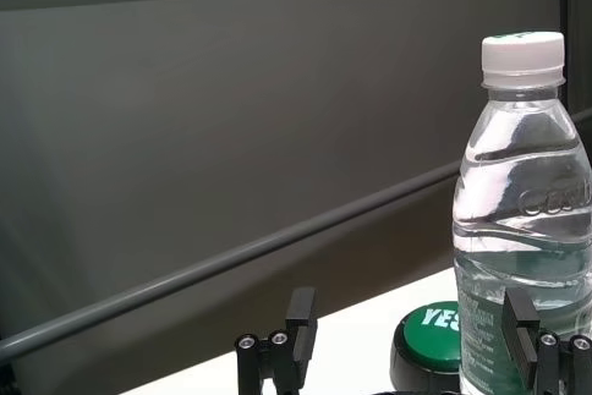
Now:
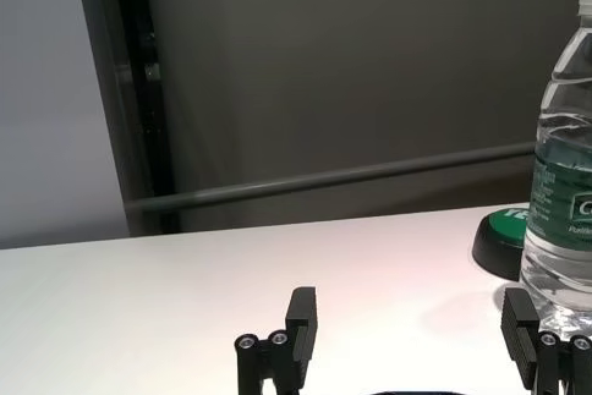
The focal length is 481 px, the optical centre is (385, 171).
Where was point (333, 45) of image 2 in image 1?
[179, 108]
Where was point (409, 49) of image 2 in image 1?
[271, 97]
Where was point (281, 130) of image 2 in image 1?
[133, 219]
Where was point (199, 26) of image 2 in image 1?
out of view
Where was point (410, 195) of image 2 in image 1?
[305, 254]
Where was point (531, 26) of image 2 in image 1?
[399, 50]
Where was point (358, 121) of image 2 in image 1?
[228, 188]
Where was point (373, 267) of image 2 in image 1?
out of view
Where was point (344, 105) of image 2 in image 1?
[207, 174]
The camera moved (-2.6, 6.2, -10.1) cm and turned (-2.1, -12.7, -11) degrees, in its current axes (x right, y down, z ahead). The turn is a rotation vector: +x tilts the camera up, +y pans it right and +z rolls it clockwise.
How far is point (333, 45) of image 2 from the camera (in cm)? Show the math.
Same point in image 1: (179, 108)
Lens distortion: small
Without the rotation = (179, 108) rotated by (2.1, 12.7, 11) degrees = (311, 68)
Parallax in y = 68 - 45 = 23 px
Pixels from centre = 68 - 171 = -103 px
Depth = (focal length · move down - pixels from centre · move ahead) / parallax = (481 · 6.2 - (-103) · (-10.1)) / 23 = (2982.2 - 1040.3) / 23 = 1941.9 / 23 = 84.4 cm
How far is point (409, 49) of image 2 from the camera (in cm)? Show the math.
Same point in image 1: (271, 97)
Lens distortion: small
Without the rotation = (271, 97) rotated by (2.1, 12.7, 11) degrees = (396, 71)
Parallax in y = 71 - 49 = 22 px
Pixels from centre = 71 - 171 = -100 px
Depth = (focal length · move down - pixels from centre · move ahead) / parallax = (481 · 6.2 - (-100) · (-10.1)) / 22 = (2982.2 - 1010) / 22 = 1972.2 / 22 = 89.6 cm
